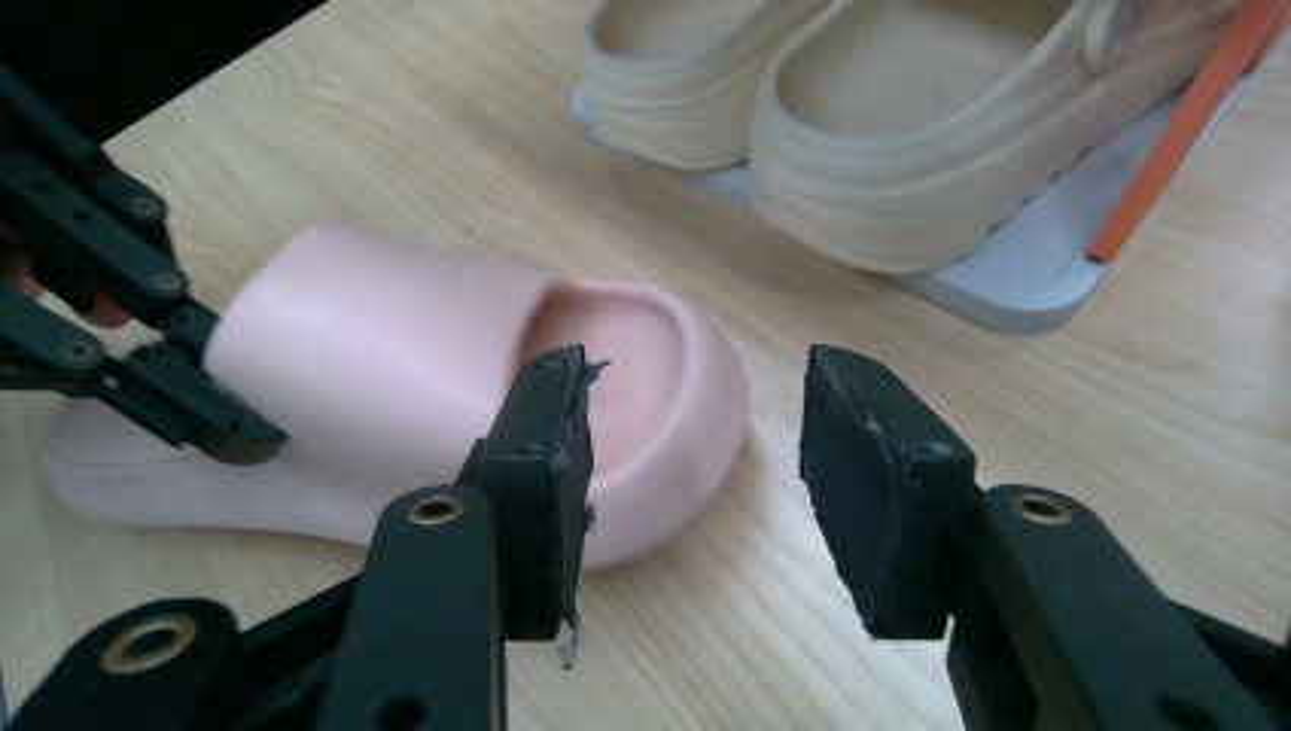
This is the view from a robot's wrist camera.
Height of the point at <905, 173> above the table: 2.2 inches
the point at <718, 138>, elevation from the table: 1.2 inches
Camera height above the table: 7.9 inches
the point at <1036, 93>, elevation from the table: 2.3 inches
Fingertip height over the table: 4.0 inches
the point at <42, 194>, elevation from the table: 4.9 inches
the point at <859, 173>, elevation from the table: 2.2 inches
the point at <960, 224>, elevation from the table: 1.2 inches
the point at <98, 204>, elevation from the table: 4.5 inches
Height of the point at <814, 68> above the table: 2.2 inches
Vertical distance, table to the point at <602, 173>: 0.0 inches
